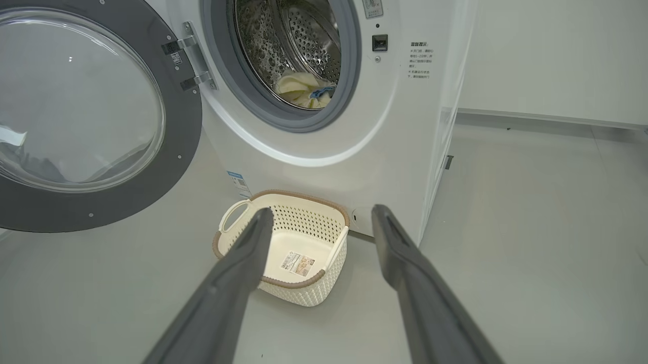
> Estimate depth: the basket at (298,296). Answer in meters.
I'd estimate 0.452 meters.
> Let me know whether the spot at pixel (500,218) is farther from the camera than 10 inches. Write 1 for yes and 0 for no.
1
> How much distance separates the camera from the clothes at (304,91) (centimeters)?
It's about 63.6 centimeters away.
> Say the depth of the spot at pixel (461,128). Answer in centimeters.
It's 97.1 centimeters away.
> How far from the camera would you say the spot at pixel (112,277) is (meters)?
The camera is 0.692 meters from the spot at pixel (112,277).
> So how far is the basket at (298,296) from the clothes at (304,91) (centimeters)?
roughly 47.3 centimeters
